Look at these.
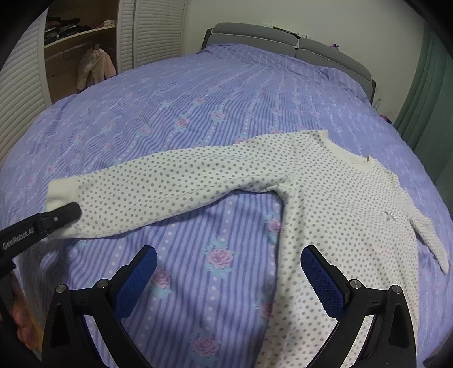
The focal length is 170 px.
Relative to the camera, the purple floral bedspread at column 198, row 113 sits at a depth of 28.5 cm.
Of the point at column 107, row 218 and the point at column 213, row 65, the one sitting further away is the point at column 213, row 65.
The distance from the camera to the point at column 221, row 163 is 20.6 cm.
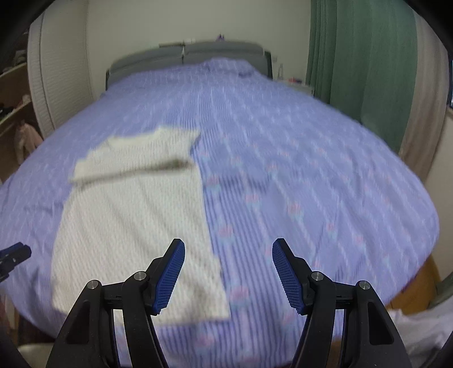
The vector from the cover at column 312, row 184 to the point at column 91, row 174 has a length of 43.5 cm.
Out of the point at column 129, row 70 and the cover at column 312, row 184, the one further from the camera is the point at column 129, row 70.
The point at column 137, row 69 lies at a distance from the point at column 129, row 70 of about 11.8 cm.
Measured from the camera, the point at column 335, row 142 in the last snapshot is 38.5 cm away.
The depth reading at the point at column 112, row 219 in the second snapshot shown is 22.4 cm.
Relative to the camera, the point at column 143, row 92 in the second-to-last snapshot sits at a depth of 34.6 cm.
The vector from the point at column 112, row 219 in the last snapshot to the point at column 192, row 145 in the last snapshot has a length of 21.4 cm.
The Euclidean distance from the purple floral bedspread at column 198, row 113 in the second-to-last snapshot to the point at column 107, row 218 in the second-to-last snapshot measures 22.8 cm.
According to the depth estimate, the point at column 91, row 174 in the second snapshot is 28.6 cm from the camera.
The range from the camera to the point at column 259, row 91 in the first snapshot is 40.6 cm.
